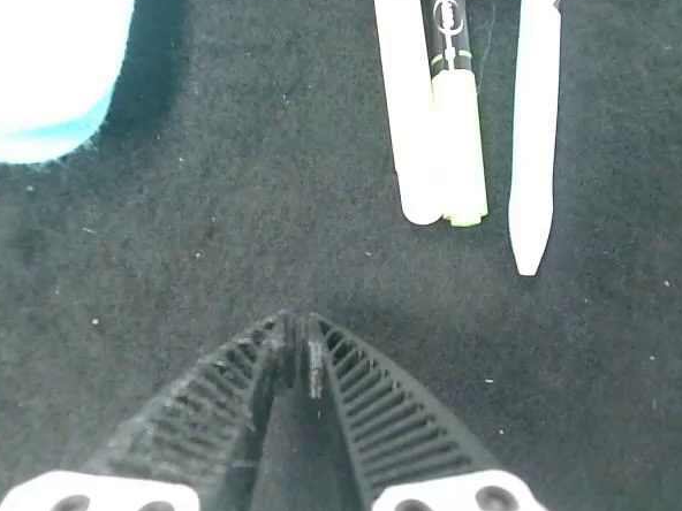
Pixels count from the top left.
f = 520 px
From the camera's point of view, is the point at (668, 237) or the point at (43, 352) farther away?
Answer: The point at (668, 237), I'd say.
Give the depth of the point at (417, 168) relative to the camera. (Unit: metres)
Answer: The point at (417, 168) sits about 0.141 m away.
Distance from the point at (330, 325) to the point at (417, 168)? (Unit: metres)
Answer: Approximately 0.050 m.
